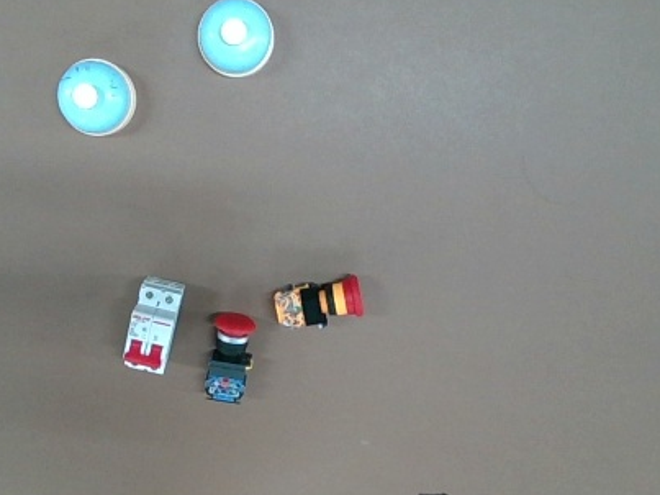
The camera is separated from pixel x=31, y=156 by 544 mm.
The camera is separated from pixel x=99, y=297 by 572 mm.
The depth of pixel x=243, y=189 is 565 mm.
The camera depth at pixel x=429, y=86 is 561 mm.
Along the camera's viewing axis, pixel x=366, y=135 is 564 mm out.
The camera depth at pixel x=596, y=312 is 612 mm.
